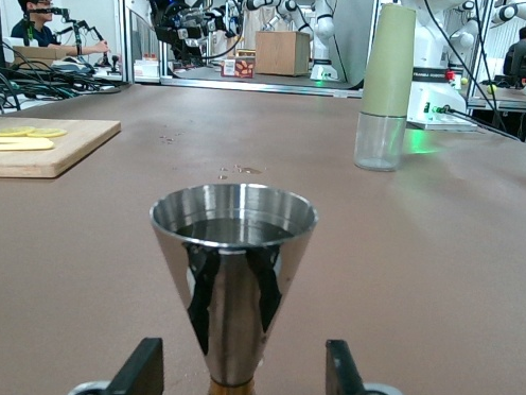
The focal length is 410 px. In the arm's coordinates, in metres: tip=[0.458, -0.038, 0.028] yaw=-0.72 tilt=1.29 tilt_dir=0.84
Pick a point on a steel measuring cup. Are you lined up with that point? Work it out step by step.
Steel measuring cup: at (231, 302)
Where the gripper would land if lowered vertically: (245, 356)
Error right in the picture: about -0.002 m
Error up in the picture: about -0.042 m (measured in the arm's xy plane; from this camera angle, the point appears above the landing spot)
Picture right, in the arm's axes = (cos(yaw), sin(yaw)) = (cos(-0.72), sin(-0.72)) = (0.752, -0.659)
Picture up, in the arm's axes = (-sin(yaw), cos(yaw)) = (0.659, 0.752)
Move = error right * picture right + error up * picture up = -0.002 * (0.752, -0.659) + (-0.042) * (0.659, 0.752) = (-0.029, -0.030) m
Goal = tip + move = (0.458, -0.038) + (-0.029, -0.030) = (0.429, -0.068) m
Length of the move = sqrt((-0.029)^2 + (-0.030)^2) = 0.042 m
Lined up (within 0.02 m)? 0.042 >= 0.02, so no
